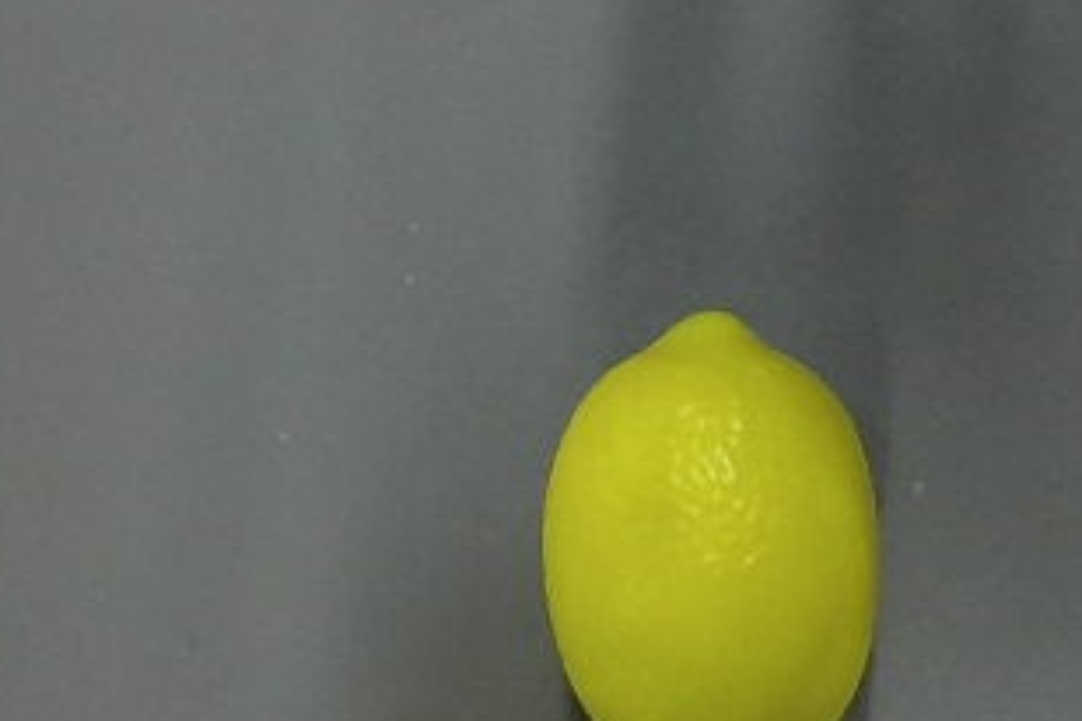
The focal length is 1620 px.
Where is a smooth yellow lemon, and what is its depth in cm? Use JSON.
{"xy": [712, 519], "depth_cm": 28.5}
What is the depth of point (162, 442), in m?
0.363
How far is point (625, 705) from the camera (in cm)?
29.1
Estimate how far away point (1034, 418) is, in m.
0.344
